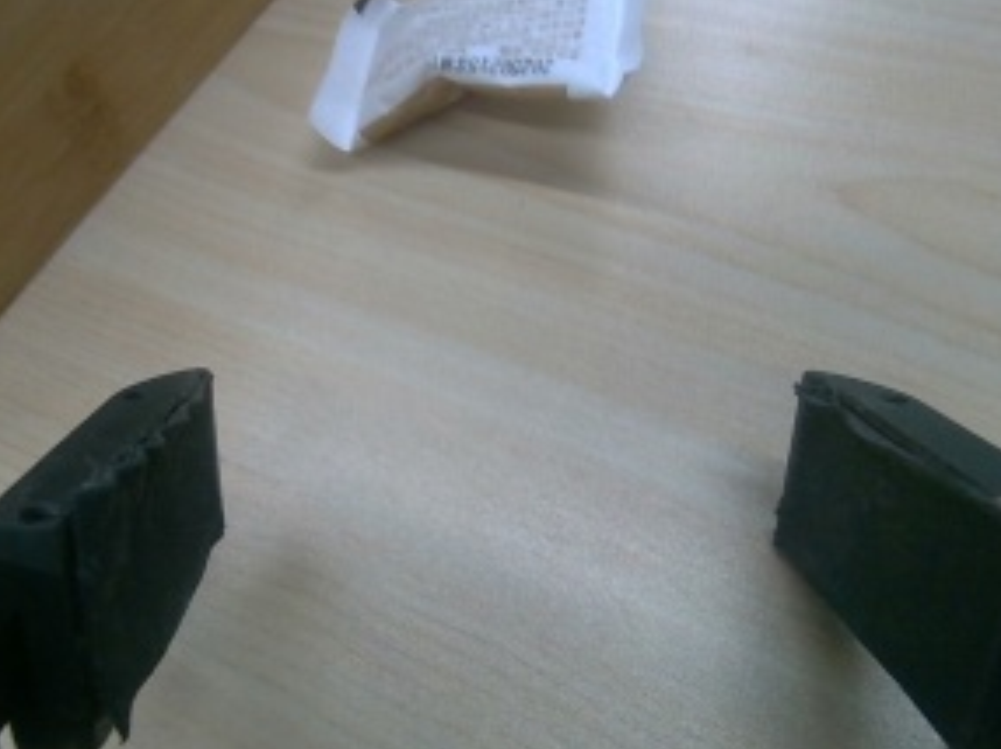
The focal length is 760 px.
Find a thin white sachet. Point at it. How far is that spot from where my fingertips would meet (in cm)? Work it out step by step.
Where the fingertips would meet: pixel (489, 401), depth ≈ 11.2 cm
Thin white sachet: pixel (519, 33), depth ≈ 13.2 cm
Ahead = object depth − fingertip depth = 13.2 − 11.2 = 2.0 cm
Right of the fingertips ≈ 0.7 cm
Down from the fingertips ≈ -6.3 cm
Distance = √(ahead² + right² + down²) = √(2.0² + 0.7² + (-6.3)²) = 6.6 cm
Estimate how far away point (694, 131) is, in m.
0.141
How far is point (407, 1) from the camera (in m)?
0.155
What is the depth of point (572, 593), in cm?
10.4
